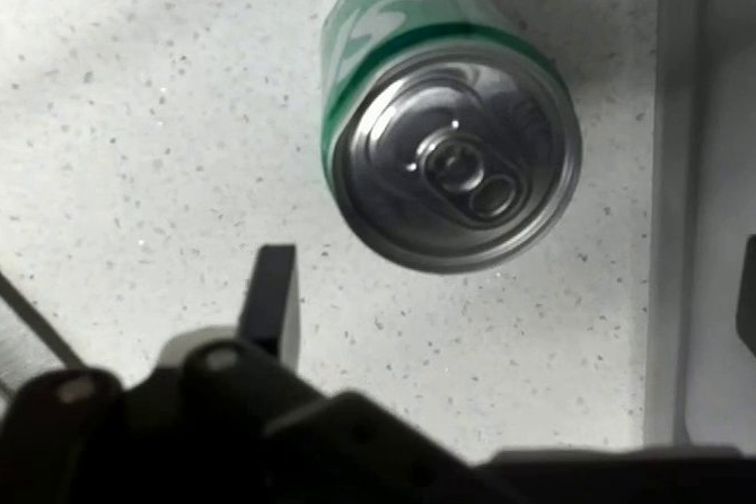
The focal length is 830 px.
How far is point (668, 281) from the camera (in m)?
0.305
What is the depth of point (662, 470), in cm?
9.6
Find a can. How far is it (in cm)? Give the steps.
Pixel: (450, 122)
Edge pixels: (340, 208), (522, 36)
Apparent size = sqrt((522 - 340)**2 + (208 - 36)**2) = 250 px
True size ~ 5.2 cm
Distance = focal length * true size / apparent size = 830 * 5.2 / 250 = 17.3 cm
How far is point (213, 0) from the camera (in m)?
0.268
